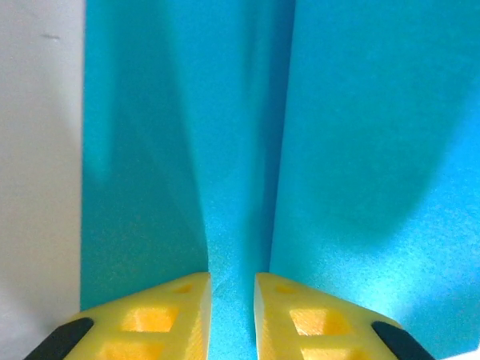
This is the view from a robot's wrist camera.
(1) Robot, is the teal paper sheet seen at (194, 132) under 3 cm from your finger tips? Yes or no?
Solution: No.
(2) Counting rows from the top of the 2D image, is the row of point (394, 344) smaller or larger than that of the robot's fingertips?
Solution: Larger.
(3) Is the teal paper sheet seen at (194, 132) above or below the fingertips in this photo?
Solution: Above.
